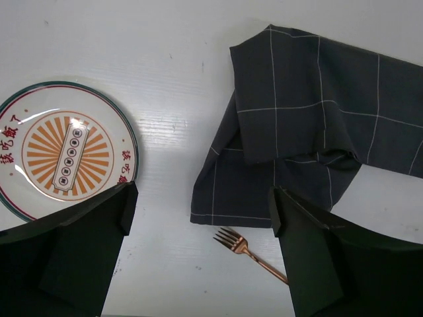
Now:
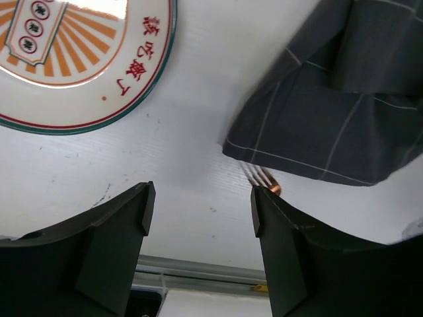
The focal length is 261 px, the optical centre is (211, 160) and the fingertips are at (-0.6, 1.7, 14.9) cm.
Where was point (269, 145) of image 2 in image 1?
[222, 210]
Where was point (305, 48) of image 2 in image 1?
[219, 144]
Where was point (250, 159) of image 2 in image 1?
[211, 222]
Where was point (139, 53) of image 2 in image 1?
[122, 171]
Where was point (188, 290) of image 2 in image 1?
out of view
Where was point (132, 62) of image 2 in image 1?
[119, 176]
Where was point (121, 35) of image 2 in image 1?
[111, 163]
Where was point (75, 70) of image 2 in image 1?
[89, 189]
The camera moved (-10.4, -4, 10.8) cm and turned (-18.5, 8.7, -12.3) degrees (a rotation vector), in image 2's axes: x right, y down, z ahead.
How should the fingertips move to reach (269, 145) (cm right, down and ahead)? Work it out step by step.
Match in image 1: (222, 210)
Lens distortion: small
With the camera's turn undone = (222, 210) rotated by (18.5, -8.7, 12.3) degrees = (180, 122)
Parallax in x = 180 − 269 = -89 px
Pixels from centre = 180 − 211 = -31 px
Depth = (focal length × move right − pixels from centre × move ahead) / parallax = (261 × (-10.4) − (-31) × 10.8) / (-89) = (-2714.4 − (-334.8)) / (-89) = -2379.6 / (-89) = 26.7 cm
Right of the camera = (x − centre x) × depth / focal length = (269 − 211) × 26.7 / 261 = 5.9 cm
Down from the camera = (y − centre y) × depth / focal length = (145 − 160) × 26.7 / 261 = -1.5 cm
From the fingertips = (right, down, depth) − fingertips = (5.9, -1.5, 26.7) − (-0.6, 1.7, 14.9) = (6.5, -3.2, 11.8) cm
Between the fingers? no
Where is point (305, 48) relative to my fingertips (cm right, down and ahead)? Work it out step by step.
Match in image 1: (219, 144)
Lens distortion: small
With the camera's turn undone = (219, 144) rotated by (18.5, -8.7, 12.3) degrees = (191, 53)
Parallax in x = 191 − 305 = -114 px
Pixels from centre = 191 − 211 = -20 px
Depth = (focal length × move right − pixels from centre × move ahead) / parallax = (261 × (-10.4) − (-20) × 10.8) / (-114) = (-2714.4 − (-216)) / (-114) = -2498.4 / (-114) = 21.9 cm
Right of the camera ≈ 8.0 cm
Down from the camera ≈ -9.5 cm
From the fingertips = (right, down, depth) − fingertips = (8.0, -9.5, 21.9) − (-0.6, 1.7, 14.9) = (8.6, -11.2, 7.0) cm
Between the fingers? no
